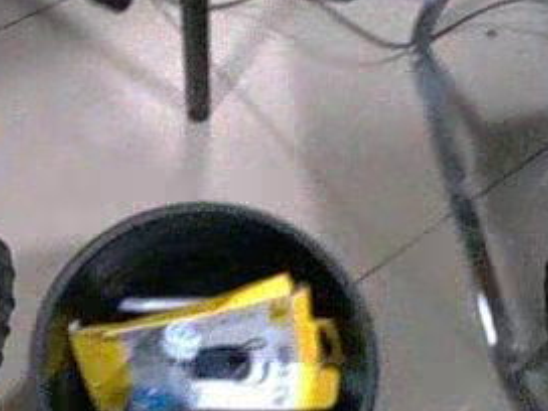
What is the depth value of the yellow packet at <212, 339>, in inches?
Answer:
26.6 in
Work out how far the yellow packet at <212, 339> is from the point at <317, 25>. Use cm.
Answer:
58.9 cm
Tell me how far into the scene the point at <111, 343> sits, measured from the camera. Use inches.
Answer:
26.9 in
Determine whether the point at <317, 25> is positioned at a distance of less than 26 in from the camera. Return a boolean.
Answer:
False
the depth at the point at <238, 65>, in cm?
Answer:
107.9 cm
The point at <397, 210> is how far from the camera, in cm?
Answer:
99.0 cm
